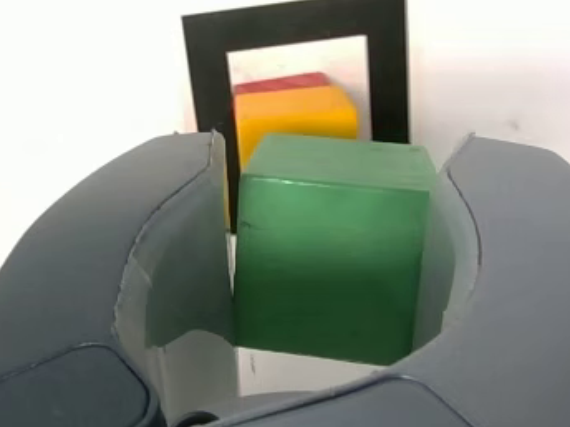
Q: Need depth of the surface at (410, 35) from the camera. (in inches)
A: Around 11.4 in.
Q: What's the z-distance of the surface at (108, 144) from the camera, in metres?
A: Around 0.295 m.
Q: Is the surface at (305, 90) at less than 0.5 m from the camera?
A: Yes.
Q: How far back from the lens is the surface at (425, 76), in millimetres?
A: Around 297 mm.
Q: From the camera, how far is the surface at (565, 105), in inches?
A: Around 12.1 in.
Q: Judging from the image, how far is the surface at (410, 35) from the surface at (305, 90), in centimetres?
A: Around 7.1 cm.
